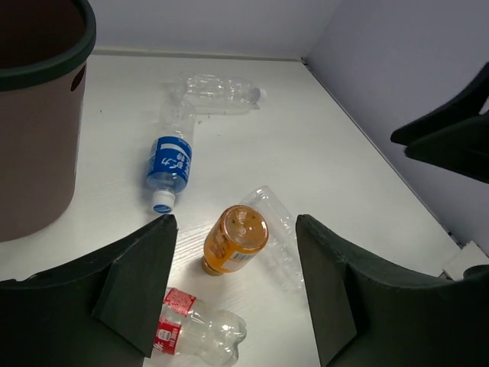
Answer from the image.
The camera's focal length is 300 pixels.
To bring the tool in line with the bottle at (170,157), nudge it left.
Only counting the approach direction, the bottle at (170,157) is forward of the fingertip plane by 22.7 cm.
